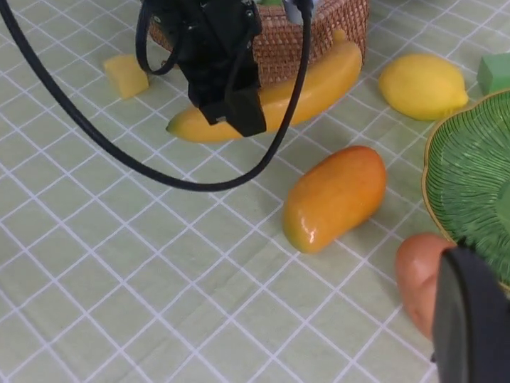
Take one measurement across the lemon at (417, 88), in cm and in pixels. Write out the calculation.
True span ≈ 7.7 cm
Opposite edges: (386, 99), (460, 74)
Span in the image = √((460 − 386)² + (99 − 74)²) = 78 px
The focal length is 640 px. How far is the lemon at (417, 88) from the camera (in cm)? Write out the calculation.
Distance = focal length × true span ÷ span in the image = 640 × 7.7 ÷ 78 = 63.2 cm
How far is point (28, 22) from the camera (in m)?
0.857
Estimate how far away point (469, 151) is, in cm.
61.9
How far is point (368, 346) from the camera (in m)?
0.516
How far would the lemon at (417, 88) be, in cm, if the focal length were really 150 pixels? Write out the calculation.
Distance = focal length × true span ÷ span in the image = 150 × 7.7 ÷ 78 = 14.8 cm
